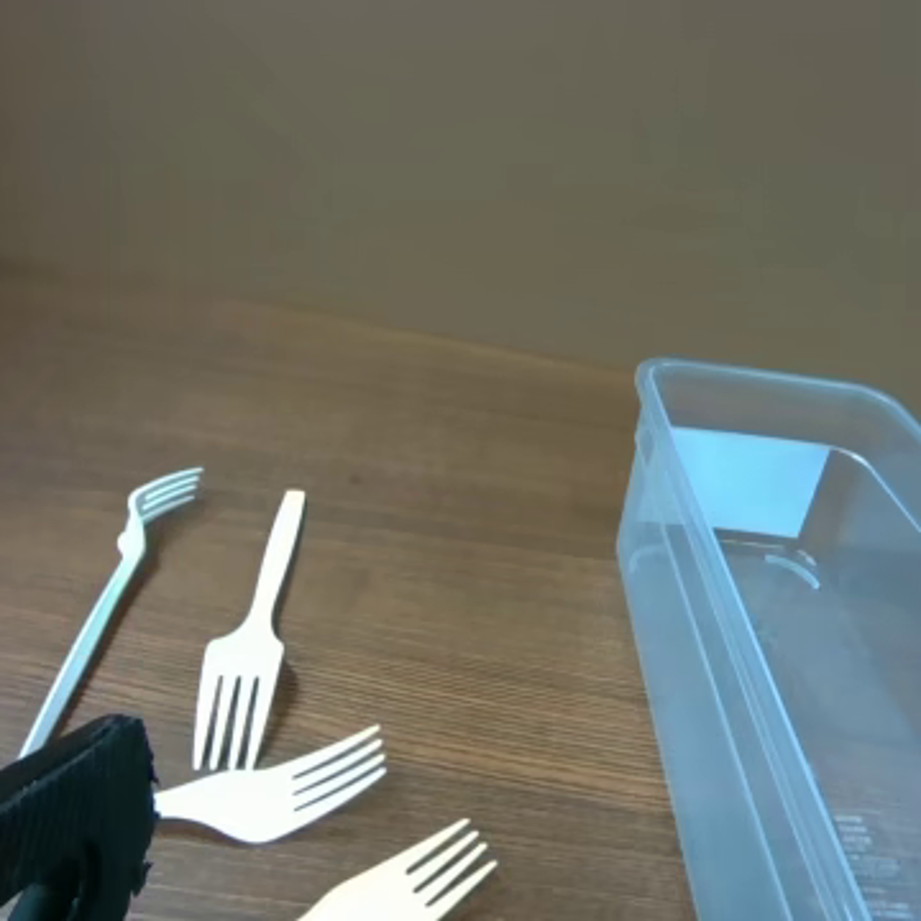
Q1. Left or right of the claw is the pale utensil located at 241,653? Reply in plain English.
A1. Left, that's it.

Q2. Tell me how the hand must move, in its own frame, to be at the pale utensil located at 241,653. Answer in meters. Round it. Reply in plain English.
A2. Using the gripper's own axes, the move from the fingertips to the pale utensil located at 241,653 is 0.12 m to the left, 0.13 m down and 0.18 m forward.

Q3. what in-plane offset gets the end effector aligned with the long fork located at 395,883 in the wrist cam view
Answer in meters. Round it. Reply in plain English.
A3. Move 0.05 m to the left and 0.15 m down.

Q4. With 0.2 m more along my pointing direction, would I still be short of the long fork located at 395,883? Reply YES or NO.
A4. NO.

